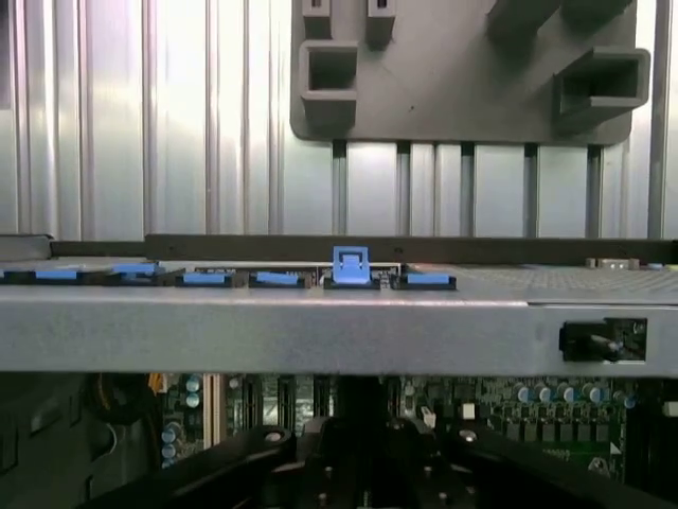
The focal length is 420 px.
the surface at (327,479) z distance from camera (m):
0.083
distance camera to the surface at (351,127) (m):
0.250
camera depth of the surface at (603,293) (m):
0.108
